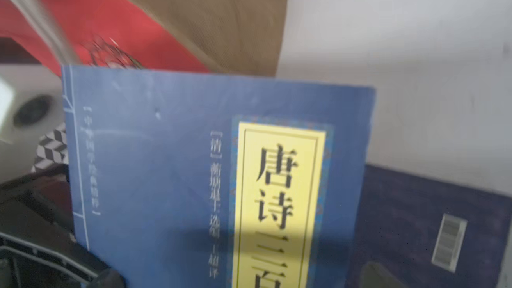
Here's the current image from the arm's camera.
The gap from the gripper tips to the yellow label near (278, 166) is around 48 mm.
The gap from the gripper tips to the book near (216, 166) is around 42 mm.
